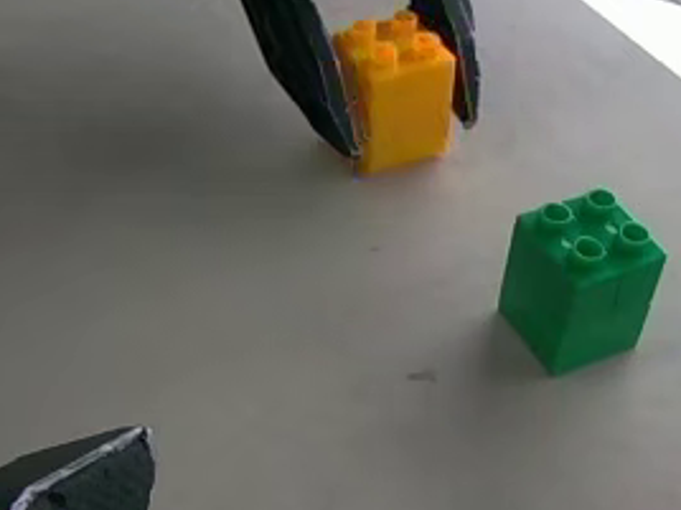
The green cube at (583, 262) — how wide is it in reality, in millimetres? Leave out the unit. 50
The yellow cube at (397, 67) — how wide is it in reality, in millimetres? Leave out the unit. 33
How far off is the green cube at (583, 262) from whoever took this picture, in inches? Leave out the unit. 10.3
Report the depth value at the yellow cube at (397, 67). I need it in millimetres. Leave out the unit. 316
